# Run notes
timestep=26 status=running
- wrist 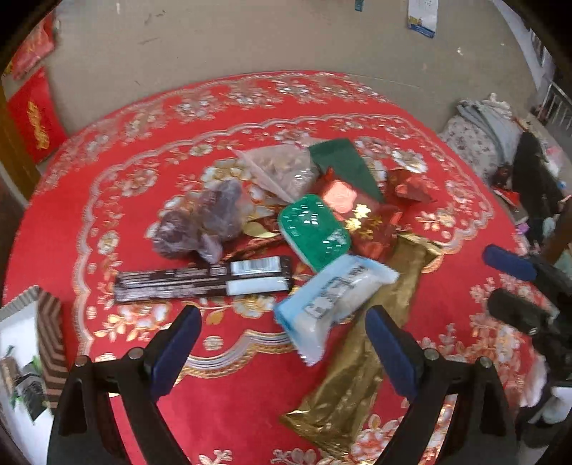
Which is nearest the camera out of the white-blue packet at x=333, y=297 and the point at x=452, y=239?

The white-blue packet at x=333, y=297

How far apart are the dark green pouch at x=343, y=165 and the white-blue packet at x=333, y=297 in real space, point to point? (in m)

0.133 m

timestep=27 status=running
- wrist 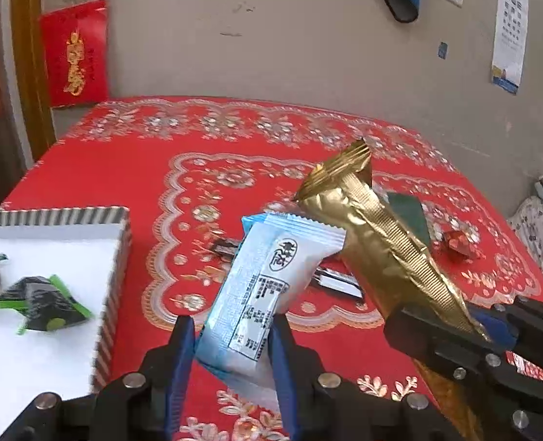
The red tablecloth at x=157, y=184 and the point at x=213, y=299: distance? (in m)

0.177 m

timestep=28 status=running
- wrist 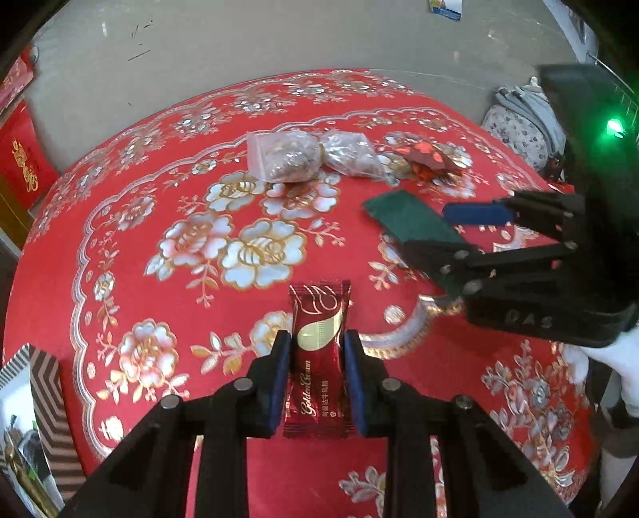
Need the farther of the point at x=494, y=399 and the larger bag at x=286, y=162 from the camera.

The larger bag at x=286, y=162

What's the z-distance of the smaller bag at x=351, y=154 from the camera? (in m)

0.190 m

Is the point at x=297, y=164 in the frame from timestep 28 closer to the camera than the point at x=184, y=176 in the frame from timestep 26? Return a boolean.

True

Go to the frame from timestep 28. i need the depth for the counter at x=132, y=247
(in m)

0.165 m

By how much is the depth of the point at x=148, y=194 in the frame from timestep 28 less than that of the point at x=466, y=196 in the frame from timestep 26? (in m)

0.037 m

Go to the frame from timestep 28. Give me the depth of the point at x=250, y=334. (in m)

0.133 m

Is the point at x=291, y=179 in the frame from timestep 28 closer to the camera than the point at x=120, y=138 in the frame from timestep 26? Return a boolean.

True

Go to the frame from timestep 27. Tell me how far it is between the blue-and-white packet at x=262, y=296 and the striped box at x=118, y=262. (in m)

0.140 m

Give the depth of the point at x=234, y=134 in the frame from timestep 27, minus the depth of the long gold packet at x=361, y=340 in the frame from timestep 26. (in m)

0.363 m

